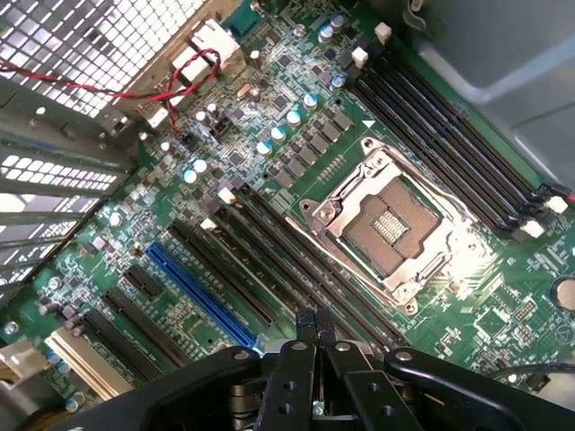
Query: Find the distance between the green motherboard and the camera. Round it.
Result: 23 cm
